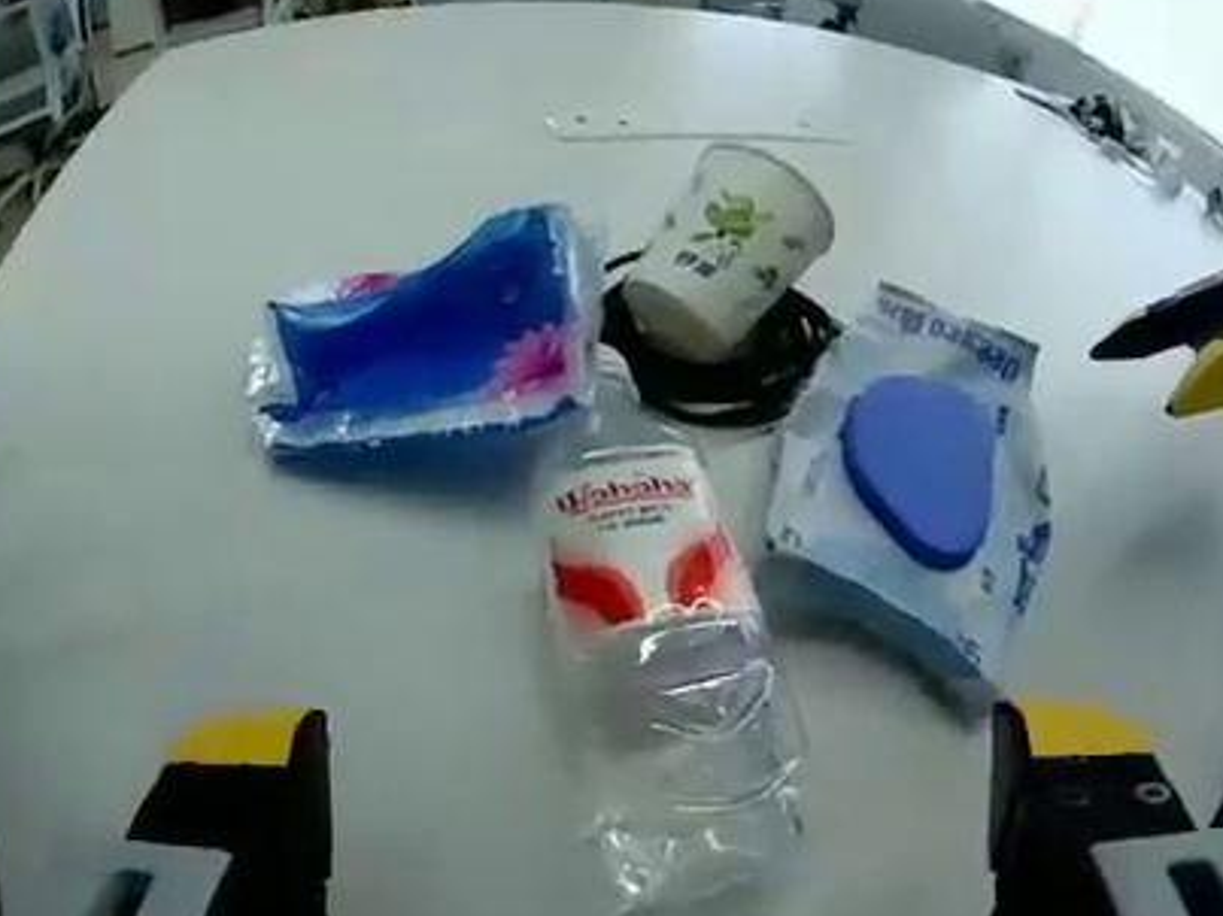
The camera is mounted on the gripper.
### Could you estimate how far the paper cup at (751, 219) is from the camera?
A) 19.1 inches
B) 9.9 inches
B) 9.9 inches

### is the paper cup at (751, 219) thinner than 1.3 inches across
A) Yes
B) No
B) No

